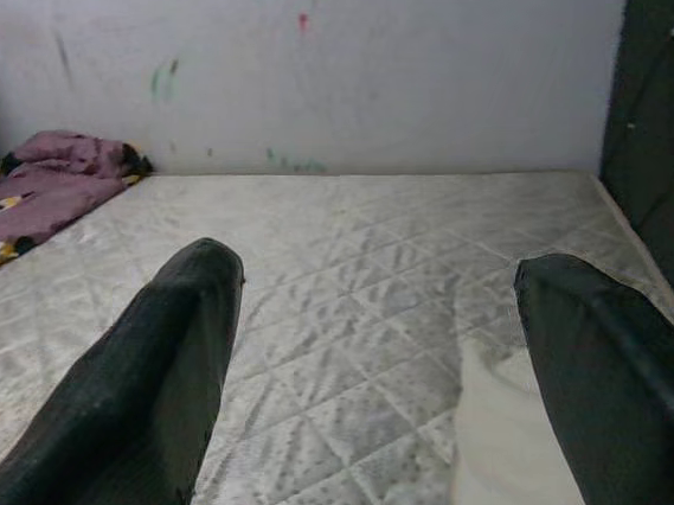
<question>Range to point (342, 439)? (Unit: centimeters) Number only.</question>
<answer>58.3</answer>
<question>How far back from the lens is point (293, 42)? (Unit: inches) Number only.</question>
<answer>47.8</answer>
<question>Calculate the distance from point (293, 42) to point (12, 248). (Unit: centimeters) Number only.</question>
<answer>82.7</answer>
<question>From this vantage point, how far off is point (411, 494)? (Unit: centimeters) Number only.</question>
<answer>51.7</answer>
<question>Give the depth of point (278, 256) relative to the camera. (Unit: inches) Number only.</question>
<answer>38.3</answer>
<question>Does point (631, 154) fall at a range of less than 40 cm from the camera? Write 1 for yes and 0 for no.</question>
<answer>0</answer>
